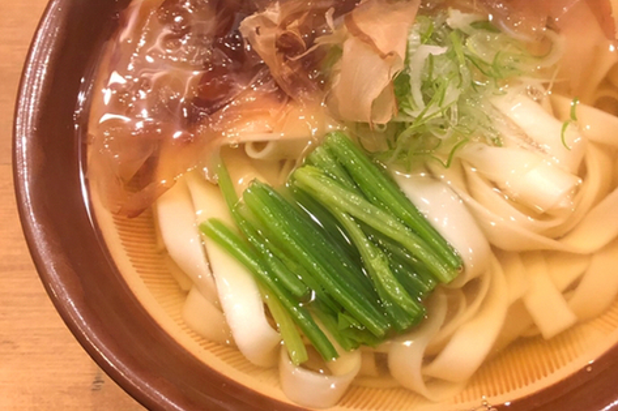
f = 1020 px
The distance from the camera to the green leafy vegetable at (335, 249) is 263mm.
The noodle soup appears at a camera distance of 261mm.
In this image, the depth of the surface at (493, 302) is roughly 268mm.
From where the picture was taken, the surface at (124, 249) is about 262mm away.
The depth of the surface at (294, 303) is 259mm.
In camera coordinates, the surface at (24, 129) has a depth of 249mm.
